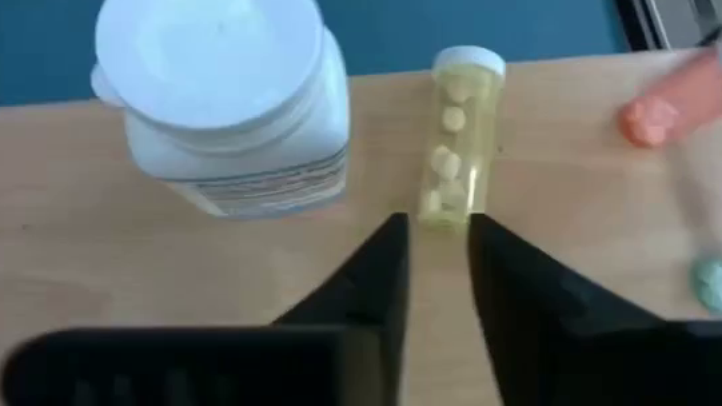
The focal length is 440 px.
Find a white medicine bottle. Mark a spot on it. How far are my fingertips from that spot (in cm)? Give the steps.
Where the fingertips would meet: pixel (450, 236), depth ≈ 10.9 cm
White medicine bottle: pixel (218, 71), depth ≈ 7.5 cm
Ahead = object depth − fingertip depth = 7.5 − 10.9 = -3.4 cm
Right of the fingertips ≈ -4.4 cm
Down from the fingertips ≈ -3.4 cm
Distance = √(ahead² + right² + down²) = √((-3.4)² + (-4.4)² + (-3.4)²) = 6.5 cm
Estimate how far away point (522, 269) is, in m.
0.075
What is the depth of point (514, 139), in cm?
17.4
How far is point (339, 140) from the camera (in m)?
0.102
